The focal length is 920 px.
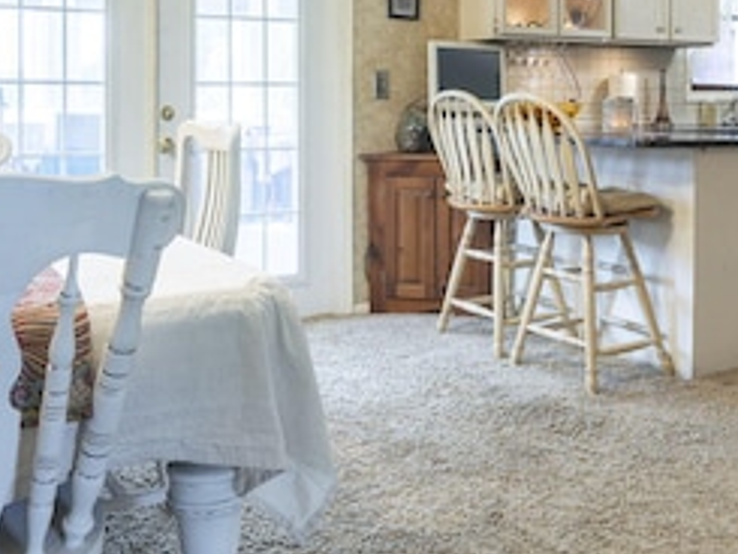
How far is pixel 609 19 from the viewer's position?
487 centimetres

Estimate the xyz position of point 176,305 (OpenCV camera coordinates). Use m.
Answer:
(-0.27, 0.03, 1.31)

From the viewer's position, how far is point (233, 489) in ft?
4.91

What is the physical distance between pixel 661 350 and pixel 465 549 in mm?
1622

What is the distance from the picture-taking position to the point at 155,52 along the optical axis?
12.9 feet

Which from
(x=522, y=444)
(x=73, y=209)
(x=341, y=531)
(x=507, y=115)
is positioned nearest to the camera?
(x=73, y=209)

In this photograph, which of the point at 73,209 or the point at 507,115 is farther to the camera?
the point at 507,115

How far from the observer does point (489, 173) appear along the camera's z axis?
3.71 m

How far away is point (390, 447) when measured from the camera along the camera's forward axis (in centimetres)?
282

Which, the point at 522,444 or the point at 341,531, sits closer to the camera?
the point at 341,531

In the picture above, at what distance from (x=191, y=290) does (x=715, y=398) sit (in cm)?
237

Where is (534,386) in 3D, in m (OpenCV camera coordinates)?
(0.59, 0.38, 3.37)

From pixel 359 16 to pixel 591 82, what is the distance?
1619mm

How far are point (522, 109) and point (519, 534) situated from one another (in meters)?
1.63

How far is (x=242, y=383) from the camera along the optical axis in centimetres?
135

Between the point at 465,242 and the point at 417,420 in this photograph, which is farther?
the point at 465,242

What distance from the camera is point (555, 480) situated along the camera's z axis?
2.55 meters

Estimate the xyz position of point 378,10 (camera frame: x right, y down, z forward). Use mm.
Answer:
(45, -1329, 4430)

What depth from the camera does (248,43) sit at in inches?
165

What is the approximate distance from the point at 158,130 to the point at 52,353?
10.0 feet

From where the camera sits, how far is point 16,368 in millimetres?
1061

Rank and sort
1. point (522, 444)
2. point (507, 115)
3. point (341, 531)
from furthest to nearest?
point (507, 115) → point (522, 444) → point (341, 531)

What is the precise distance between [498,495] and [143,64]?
2450 mm
